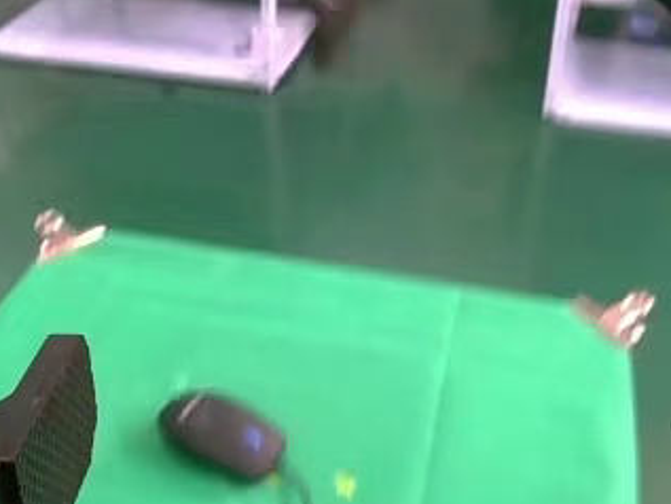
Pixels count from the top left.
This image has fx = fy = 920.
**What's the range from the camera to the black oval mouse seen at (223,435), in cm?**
Roughly 65 cm

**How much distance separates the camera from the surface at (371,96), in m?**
Roughly 2.49 m

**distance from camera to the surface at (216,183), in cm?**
Roughly 218 cm

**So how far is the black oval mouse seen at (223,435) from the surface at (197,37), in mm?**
Roughly 2250 mm

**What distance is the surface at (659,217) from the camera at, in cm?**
Roughly 208 cm

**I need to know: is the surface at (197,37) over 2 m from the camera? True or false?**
True

